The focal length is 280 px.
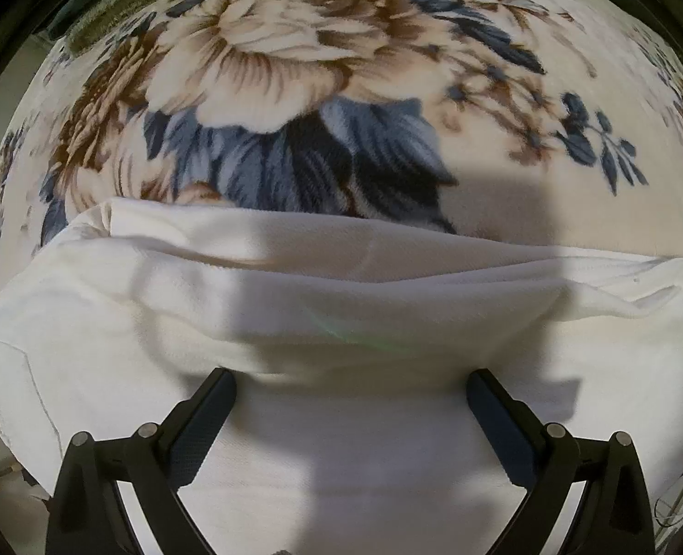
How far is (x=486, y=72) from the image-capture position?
10.9 cm

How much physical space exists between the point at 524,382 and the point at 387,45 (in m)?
0.181

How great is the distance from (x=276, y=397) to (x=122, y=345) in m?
0.083

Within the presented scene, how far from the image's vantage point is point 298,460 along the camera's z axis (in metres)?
0.093

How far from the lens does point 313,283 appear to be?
92mm

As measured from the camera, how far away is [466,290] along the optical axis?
0.088 meters

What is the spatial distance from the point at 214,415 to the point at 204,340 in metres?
0.030

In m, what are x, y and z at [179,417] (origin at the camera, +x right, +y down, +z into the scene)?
(-0.050, 0.042, 0.068)

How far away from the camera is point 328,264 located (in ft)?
0.324

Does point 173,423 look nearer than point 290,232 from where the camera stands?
Yes

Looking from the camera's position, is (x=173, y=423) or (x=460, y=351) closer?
(x=173, y=423)

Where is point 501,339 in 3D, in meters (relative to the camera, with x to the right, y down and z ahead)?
(0.061, 0.023, 0.093)

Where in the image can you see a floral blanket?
(302,68)

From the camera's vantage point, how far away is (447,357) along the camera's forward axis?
96 millimetres

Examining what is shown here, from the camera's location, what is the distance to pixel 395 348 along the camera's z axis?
0.305 feet

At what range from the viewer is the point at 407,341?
9.1cm

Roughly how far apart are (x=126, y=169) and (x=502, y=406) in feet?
0.638
